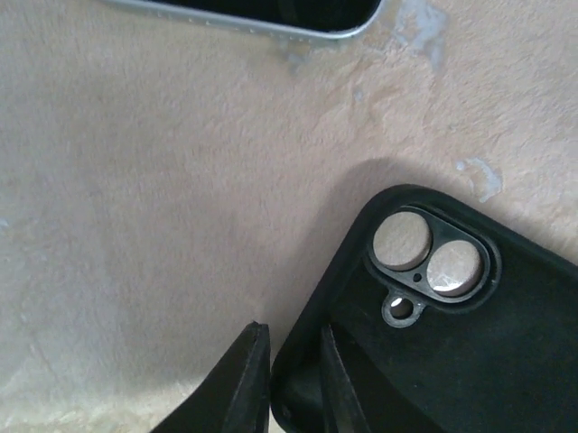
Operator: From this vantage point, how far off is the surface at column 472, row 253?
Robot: 99 millimetres.
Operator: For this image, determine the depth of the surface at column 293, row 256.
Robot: 95 millimetres.
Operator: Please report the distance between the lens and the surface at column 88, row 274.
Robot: 92 millimetres.
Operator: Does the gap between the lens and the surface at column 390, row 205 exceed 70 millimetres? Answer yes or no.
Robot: Yes.
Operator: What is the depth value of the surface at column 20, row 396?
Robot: 97 millimetres.
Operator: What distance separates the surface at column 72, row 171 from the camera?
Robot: 86 millimetres.
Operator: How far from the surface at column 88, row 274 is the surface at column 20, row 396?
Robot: 42 millimetres.
